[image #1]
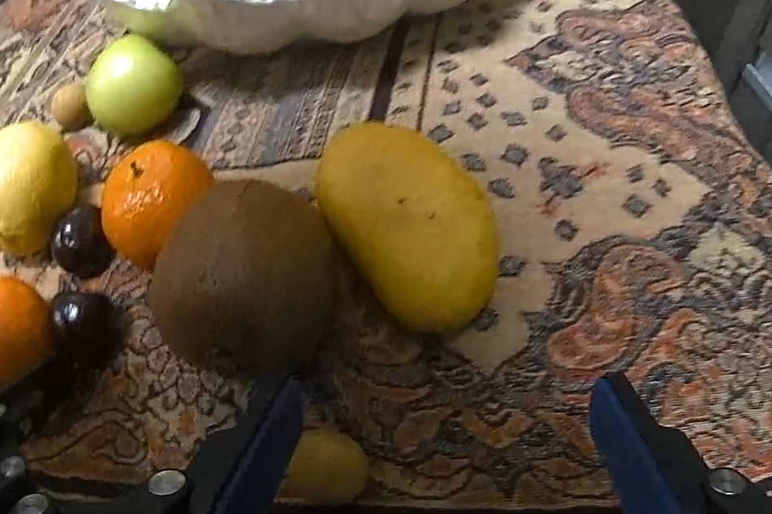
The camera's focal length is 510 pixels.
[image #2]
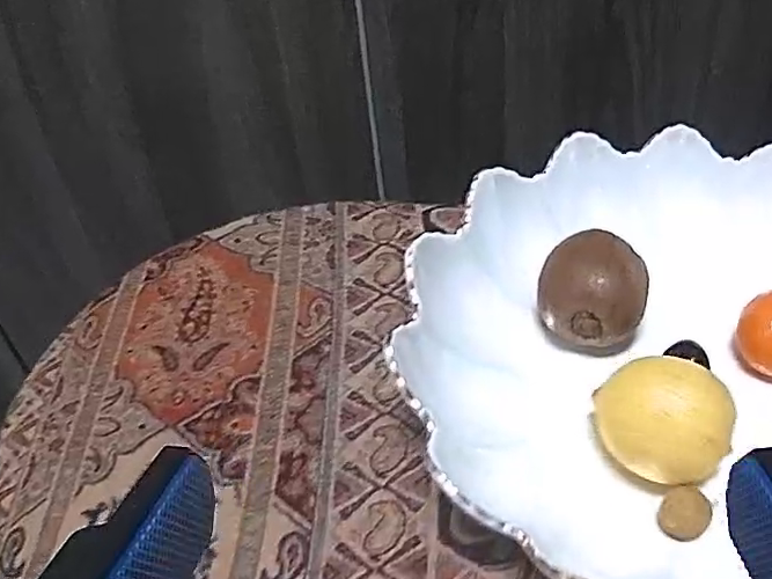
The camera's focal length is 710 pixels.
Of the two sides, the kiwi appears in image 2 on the right.
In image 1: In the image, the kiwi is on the left.
